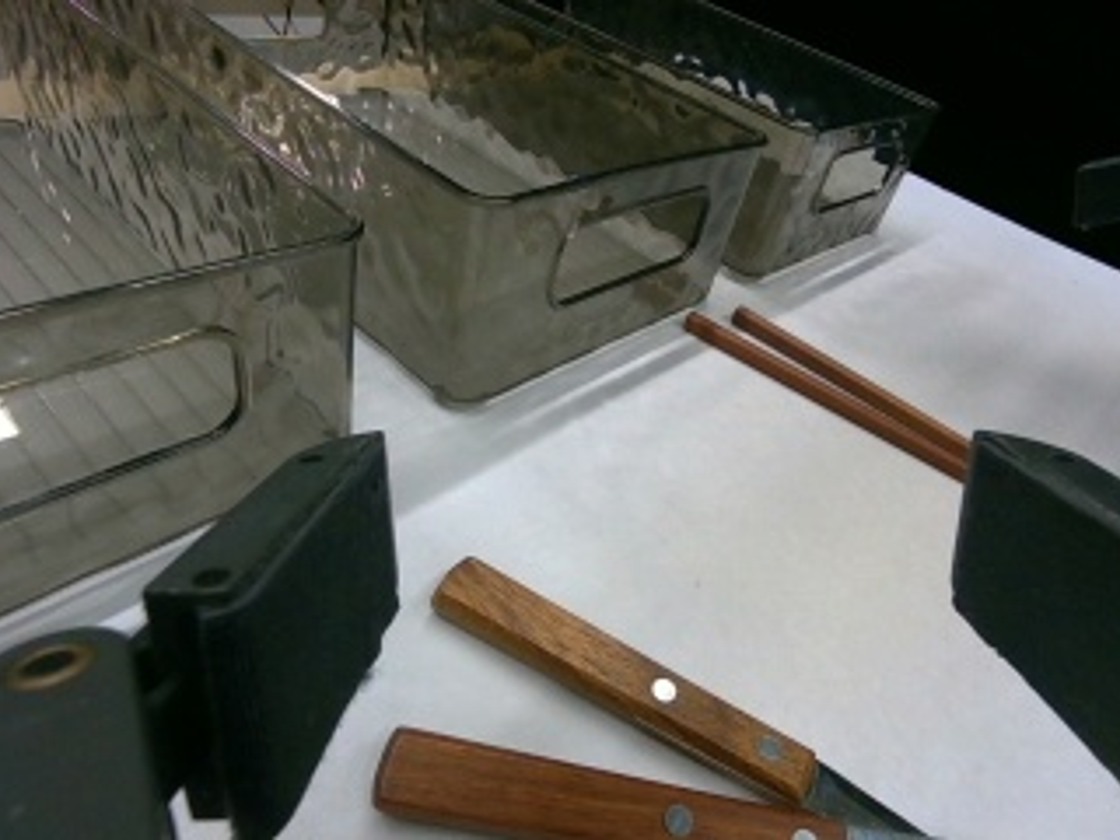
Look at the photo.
Prompt: If a push sent the wooden knife handle near x=484, y=603 sliding toward the thin brown wooden chopstick near x=701, y=323, which direction would it head from the camera's viewpoint, right or left?
Response: right

Prompt: If a tool sweeps the thin reddish-brown wooden chopstick near x=754, y=323 rightward in the camera image, does the thin reddish-brown wooden chopstick near x=754, y=323 get closer to the wooden knife handle near x=484, y=603?
Response: no

Prompt: When rendering a z-buffer whose values increase with distance from the camera, which has the smaller value, the wooden knife handle near x=484, y=603 or the thin reddish-brown wooden chopstick near x=754, y=323?
Response: the wooden knife handle

Prompt: With equal real widths, which would appear narrower in the image: the wooden knife handle near x=484, y=603 or the thin brown wooden chopstick near x=701, y=323?
Response: the thin brown wooden chopstick

